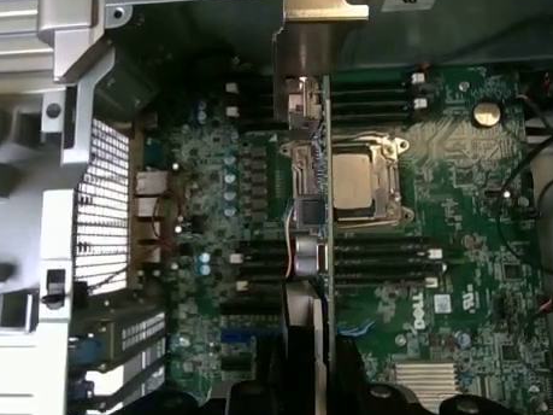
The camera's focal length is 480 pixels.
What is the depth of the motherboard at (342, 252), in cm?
36.7
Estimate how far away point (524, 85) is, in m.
0.379
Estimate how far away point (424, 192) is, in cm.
37.0
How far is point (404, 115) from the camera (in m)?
0.378
